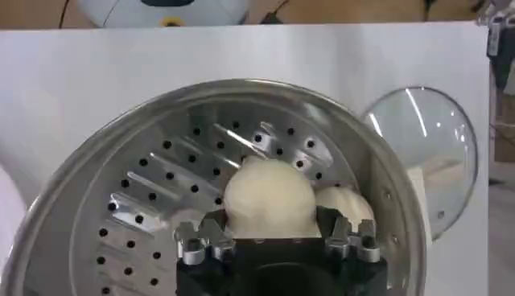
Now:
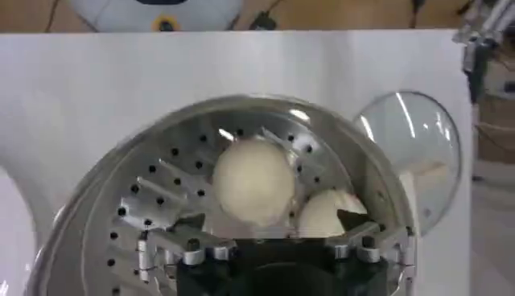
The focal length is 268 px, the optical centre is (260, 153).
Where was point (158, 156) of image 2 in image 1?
[150, 149]
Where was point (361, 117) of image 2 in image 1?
[370, 113]
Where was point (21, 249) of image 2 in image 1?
hidden
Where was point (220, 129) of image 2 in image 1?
[214, 122]
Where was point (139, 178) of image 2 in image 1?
[129, 172]
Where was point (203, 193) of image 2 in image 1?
[196, 189]
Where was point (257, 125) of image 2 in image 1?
[255, 119]
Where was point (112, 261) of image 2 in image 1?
[102, 259]
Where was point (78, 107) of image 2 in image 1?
[77, 103]
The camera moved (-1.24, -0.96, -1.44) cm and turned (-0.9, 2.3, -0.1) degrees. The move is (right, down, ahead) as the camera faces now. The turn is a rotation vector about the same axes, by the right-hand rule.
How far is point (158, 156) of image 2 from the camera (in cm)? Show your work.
Same point in image 1: (150, 149)
Lens distortion: small
Without the rotation = (150, 149) rotated by (0.9, -2.3, 0.1) degrees = (137, 144)
Shift in x = 137 − 158 = -21 px
Pixels from centre = 137 − 260 = -123 px
Depth = (focal length × move right − pixels from centre × move ahead) ÷ shift = (268 × (-1.24) − (-123) × (-1.44)) ÷ (-21) = (-332.32 − 177.12) ÷ (-21) = -509.44 ÷ (-21) = 24.3 cm
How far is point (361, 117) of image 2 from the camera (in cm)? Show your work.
Same point in image 1: (370, 113)
Lens distortion: small
Without the rotation = (370, 113) rotated by (0.9, -2.3, 0.1) degrees = (358, 110)
Shift in y = 110 − 117 = -7 px, too small to triangulate
Depth ≈ 47.9 cm
